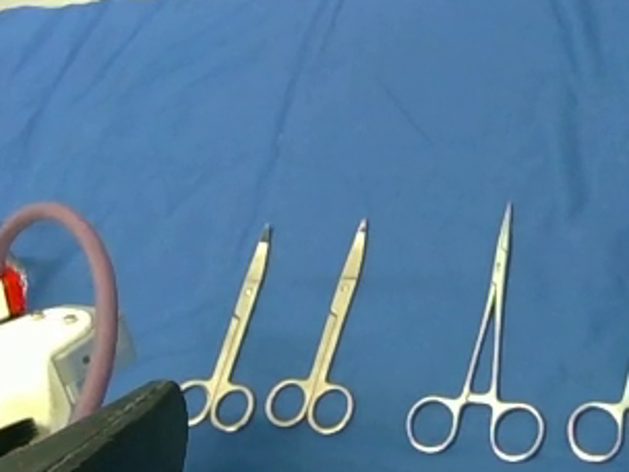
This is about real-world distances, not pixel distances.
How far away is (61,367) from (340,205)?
22.9 cm

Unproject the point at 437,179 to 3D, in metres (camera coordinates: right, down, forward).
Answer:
(0.077, -0.035, 0.506)

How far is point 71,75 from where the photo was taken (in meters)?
0.686

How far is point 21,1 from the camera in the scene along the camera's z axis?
31.18 inches

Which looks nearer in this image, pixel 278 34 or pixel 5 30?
pixel 278 34

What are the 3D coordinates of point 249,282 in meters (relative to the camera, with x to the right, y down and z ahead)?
(-0.039, 0.029, 0.512)

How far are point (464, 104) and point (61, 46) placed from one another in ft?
1.189

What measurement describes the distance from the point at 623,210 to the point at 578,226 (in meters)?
0.027

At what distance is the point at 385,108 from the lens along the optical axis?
553 mm

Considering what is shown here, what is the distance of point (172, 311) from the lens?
52.0 cm

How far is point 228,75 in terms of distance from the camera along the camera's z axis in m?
0.625

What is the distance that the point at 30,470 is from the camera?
102 mm

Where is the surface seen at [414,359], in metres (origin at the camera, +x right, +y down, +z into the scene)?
(0.056, 0.068, 0.445)

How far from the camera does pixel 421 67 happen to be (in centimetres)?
56.2

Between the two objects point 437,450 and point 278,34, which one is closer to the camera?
point 437,450

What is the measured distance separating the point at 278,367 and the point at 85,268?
171 mm

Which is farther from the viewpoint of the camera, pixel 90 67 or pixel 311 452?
pixel 90 67

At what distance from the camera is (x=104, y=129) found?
25.07 inches

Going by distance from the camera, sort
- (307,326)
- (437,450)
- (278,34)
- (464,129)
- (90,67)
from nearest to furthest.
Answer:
1. (437,450)
2. (307,326)
3. (464,129)
4. (278,34)
5. (90,67)

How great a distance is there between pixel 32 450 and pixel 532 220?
39.4cm

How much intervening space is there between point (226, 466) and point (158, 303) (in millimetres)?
126

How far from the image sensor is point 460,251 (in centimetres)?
47.1

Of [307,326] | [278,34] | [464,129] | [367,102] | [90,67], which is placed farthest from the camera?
[90,67]
